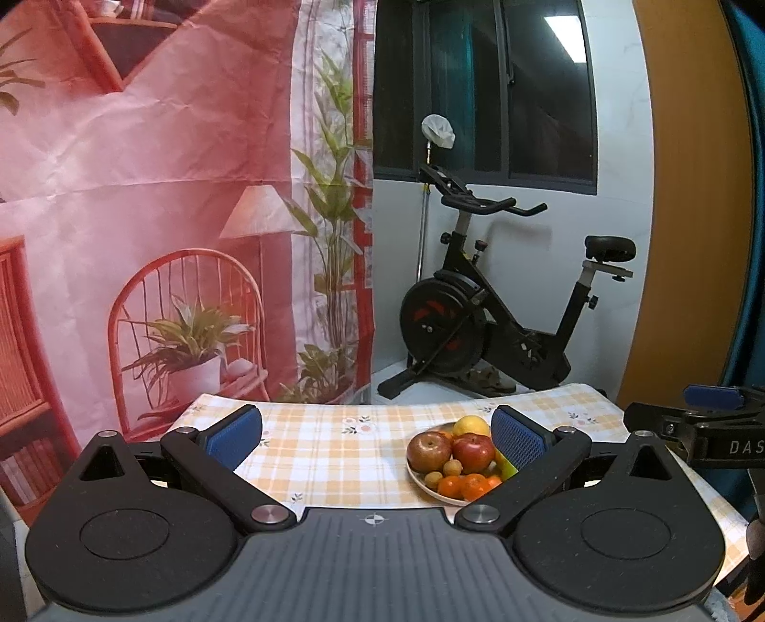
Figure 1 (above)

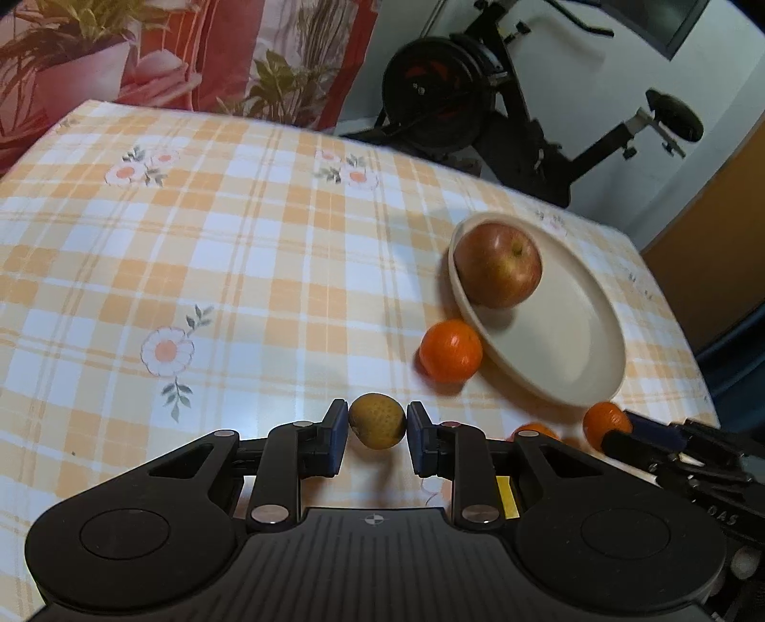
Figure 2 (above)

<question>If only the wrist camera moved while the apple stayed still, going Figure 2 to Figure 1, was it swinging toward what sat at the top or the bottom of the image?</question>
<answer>the top</answer>
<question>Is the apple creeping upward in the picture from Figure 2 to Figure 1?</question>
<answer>no</answer>
